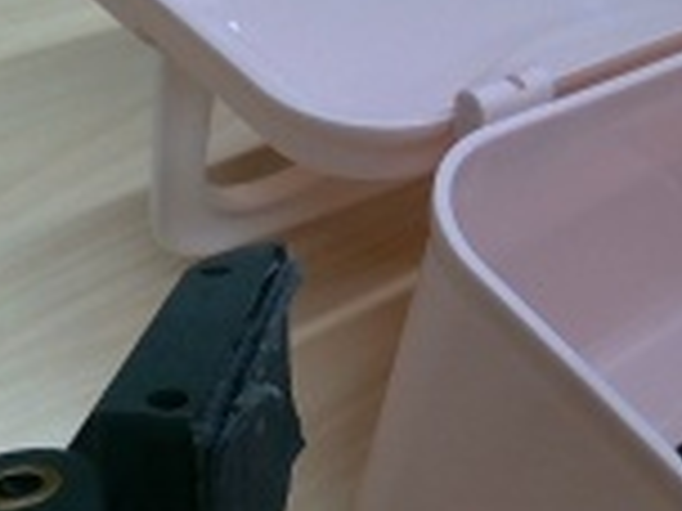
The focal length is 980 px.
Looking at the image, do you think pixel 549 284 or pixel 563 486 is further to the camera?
pixel 549 284

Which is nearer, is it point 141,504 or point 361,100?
point 141,504

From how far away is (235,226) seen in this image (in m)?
0.314

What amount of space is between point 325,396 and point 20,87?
0.167 meters

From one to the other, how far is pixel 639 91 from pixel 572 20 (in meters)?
0.082

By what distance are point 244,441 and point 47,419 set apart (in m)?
0.208

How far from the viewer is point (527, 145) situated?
0.191 metres

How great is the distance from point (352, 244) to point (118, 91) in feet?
0.357

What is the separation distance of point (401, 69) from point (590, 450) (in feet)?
0.428

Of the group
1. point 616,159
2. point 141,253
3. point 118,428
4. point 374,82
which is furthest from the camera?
point 141,253

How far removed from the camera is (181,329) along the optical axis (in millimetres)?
87

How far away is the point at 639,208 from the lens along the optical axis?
24.9 cm

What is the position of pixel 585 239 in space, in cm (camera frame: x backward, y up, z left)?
(-24.3, 0.4, -6.2)

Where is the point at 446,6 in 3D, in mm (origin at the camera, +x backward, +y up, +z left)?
(-286, 73, -31)

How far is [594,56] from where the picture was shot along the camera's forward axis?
0.219 meters

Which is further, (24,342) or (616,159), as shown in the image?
(24,342)

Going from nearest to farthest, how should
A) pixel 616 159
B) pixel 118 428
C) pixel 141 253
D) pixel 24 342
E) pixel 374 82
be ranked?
pixel 118 428 < pixel 616 159 < pixel 374 82 < pixel 24 342 < pixel 141 253

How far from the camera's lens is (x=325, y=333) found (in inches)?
12.05

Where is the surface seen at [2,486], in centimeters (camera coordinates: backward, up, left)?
(-7.2, -1.7, 2.4)

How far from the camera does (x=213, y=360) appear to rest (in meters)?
0.081

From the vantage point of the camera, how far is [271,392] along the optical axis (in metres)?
0.086

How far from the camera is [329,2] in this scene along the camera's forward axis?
0.279 meters

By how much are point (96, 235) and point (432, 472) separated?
16.2cm
